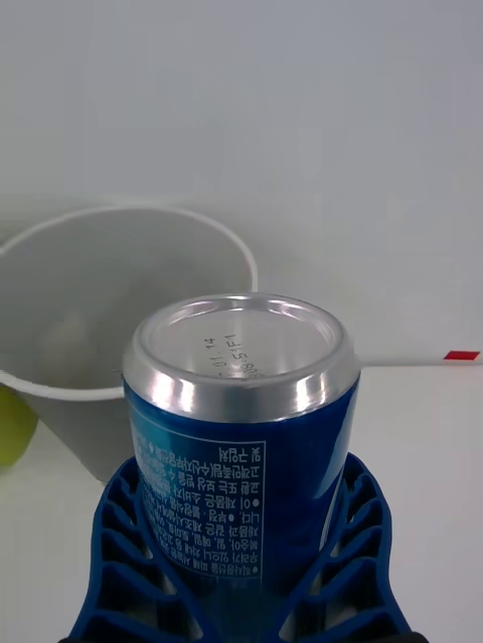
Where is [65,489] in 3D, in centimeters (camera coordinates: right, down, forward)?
(-17.5, 17.0, 40.2)

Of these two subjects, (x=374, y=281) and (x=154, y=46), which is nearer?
(x=154, y=46)

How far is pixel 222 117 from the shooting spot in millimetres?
308

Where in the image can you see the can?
(243,422)

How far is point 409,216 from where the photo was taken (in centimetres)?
37.7

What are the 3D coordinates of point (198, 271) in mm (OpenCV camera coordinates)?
(-36, -50, 376)

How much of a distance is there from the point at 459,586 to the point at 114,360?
405 millimetres

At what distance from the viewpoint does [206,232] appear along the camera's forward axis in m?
0.35

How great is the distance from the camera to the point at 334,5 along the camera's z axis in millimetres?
259

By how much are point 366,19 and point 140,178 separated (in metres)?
0.20

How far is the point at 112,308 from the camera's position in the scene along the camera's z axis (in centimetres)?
41.2

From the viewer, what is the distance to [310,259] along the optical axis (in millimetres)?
412

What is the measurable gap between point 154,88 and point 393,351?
1.354ft

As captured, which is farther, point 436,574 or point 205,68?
point 436,574

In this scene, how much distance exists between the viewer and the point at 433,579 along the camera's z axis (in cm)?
35.7

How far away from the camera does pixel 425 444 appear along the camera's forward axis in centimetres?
45.0

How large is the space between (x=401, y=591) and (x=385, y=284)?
299 mm

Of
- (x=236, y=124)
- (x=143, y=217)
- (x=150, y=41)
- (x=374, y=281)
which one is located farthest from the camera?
(x=374, y=281)
